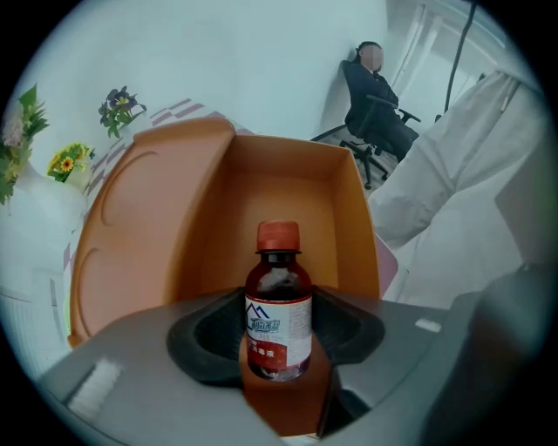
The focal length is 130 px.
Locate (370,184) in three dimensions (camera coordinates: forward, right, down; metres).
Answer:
(1.047, 0.831, -0.354)

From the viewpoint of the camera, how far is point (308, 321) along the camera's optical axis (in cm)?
7.6

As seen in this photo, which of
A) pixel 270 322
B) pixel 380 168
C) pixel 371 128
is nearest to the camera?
pixel 270 322

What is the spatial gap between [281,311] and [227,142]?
0.144 meters

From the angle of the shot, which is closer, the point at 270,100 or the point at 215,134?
the point at 215,134

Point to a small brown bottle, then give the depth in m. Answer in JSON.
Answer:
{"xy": [277, 335], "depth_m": 0.068}

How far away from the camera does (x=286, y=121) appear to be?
0.816m

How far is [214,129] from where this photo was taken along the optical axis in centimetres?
10.4

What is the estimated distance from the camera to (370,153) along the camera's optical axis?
986mm

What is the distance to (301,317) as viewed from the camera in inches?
2.90

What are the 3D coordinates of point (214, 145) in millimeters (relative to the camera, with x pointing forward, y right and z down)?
(103, -60, -71)

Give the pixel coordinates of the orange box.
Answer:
(292, 196)

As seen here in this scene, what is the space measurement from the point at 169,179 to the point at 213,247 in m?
0.080

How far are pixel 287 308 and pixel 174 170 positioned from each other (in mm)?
136

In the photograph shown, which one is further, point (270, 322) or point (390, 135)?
point (390, 135)

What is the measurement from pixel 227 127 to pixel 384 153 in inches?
77.36

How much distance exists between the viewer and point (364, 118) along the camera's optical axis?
0.708 metres

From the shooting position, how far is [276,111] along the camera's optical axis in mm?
695

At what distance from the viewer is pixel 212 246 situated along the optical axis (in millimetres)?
134
